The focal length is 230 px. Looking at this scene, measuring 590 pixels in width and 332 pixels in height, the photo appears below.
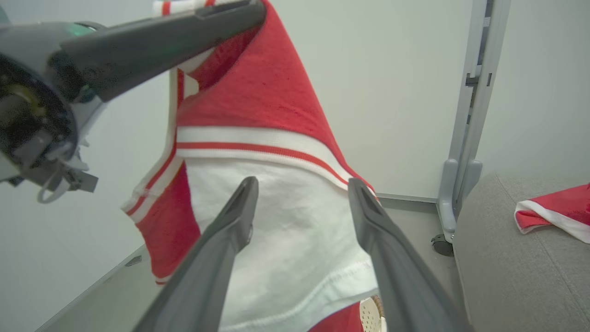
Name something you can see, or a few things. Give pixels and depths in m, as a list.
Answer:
- basket (370, 315): 0.424 m

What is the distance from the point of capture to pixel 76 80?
0.261 feet

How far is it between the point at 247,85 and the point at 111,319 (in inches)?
33.03

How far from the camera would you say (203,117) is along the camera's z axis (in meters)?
0.119

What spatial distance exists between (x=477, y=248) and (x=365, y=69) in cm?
56.1

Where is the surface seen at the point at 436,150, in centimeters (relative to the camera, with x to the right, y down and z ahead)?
(46.5, -4.8, 73.4)

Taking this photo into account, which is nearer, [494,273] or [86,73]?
[86,73]

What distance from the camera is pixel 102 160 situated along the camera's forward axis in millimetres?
641

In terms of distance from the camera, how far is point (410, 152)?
76.9 centimetres

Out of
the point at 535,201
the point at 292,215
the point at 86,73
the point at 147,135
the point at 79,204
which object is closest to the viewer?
the point at 86,73

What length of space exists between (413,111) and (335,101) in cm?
25.3

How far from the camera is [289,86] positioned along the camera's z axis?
0.121 meters

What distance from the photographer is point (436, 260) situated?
65.5 cm

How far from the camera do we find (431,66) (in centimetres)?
64.5

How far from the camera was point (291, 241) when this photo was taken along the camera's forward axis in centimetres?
13.8

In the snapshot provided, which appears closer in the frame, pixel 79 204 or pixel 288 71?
pixel 288 71

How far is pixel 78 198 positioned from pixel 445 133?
1.082 metres

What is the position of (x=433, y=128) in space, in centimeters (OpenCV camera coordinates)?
(44.3, -11.5, 70.9)
